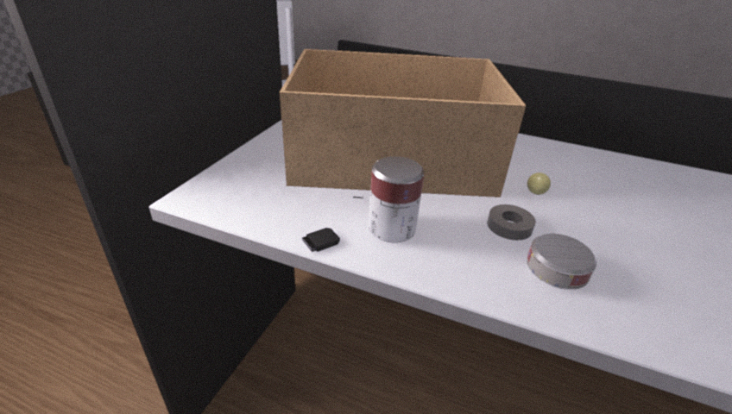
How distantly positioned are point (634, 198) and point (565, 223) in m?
0.183

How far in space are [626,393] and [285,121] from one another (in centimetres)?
136.9

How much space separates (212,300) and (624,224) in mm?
965

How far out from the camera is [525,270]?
0.591 meters

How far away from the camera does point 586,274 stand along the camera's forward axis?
54.7 centimetres

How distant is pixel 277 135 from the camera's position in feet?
2.985

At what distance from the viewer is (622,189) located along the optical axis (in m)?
0.791

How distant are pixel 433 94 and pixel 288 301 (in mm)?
1005

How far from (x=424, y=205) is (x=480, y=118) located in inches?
6.58

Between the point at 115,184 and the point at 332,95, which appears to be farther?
the point at 115,184

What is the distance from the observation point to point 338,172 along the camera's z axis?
2.378 ft

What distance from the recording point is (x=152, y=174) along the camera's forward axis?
823mm

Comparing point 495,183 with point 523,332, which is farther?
point 495,183

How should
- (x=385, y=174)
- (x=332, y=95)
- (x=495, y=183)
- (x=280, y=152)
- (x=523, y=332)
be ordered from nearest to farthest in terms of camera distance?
(x=523, y=332) → (x=385, y=174) → (x=332, y=95) → (x=495, y=183) → (x=280, y=152)

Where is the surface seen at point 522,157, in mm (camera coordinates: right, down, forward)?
(328, -104, 880)

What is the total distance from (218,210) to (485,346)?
44.24 inches

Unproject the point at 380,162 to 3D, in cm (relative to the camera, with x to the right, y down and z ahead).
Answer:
(2.0, -6.4, 60.1)

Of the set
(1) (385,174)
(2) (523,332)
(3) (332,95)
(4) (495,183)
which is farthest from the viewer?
(4) (495,183)

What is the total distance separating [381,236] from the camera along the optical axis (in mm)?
622

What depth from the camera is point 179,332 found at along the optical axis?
1.025 meters

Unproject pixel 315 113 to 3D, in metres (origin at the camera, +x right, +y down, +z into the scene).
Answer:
(-0.080, -0.148, 0.666)

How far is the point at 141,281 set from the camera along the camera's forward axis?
869 mm

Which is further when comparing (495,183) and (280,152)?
(280,152)
